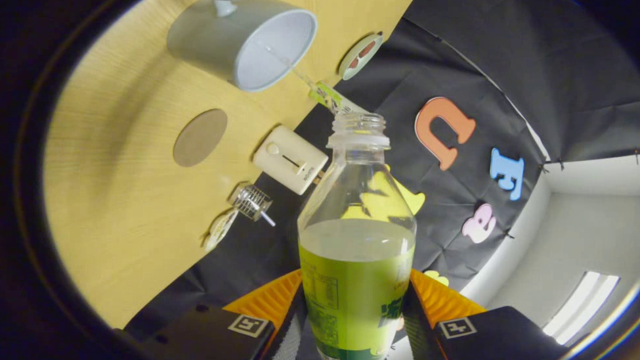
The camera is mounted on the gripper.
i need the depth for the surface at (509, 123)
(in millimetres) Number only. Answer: 775
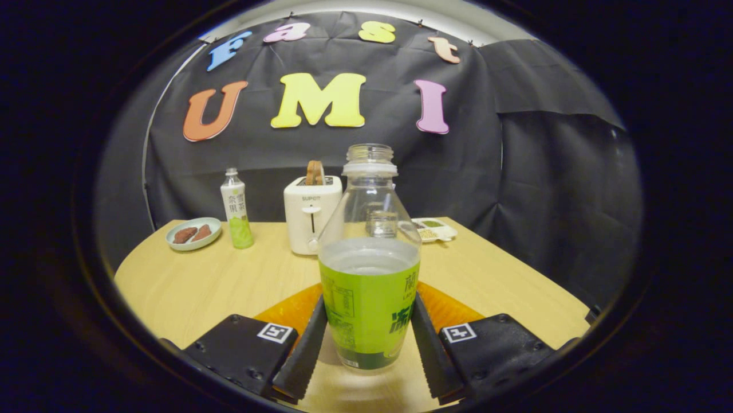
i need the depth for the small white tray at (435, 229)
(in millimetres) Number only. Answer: 552
